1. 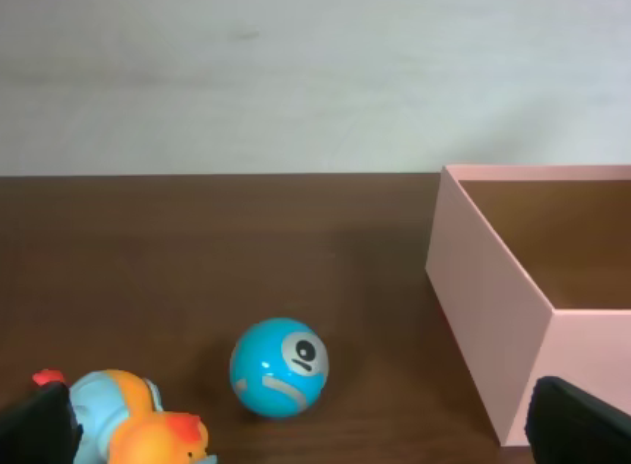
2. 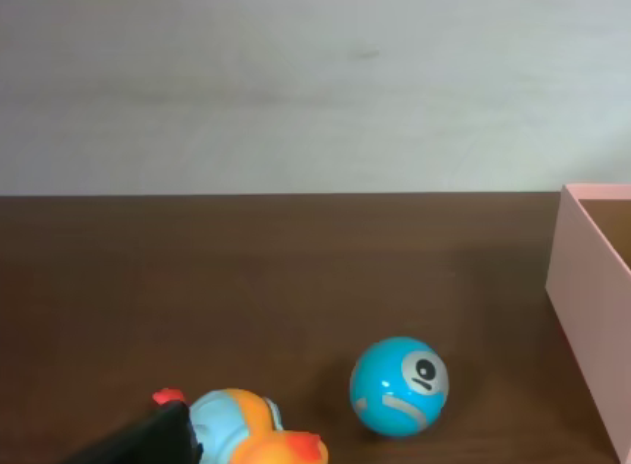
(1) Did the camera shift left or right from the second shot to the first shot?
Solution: right
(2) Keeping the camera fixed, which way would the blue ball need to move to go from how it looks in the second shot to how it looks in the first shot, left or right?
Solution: left
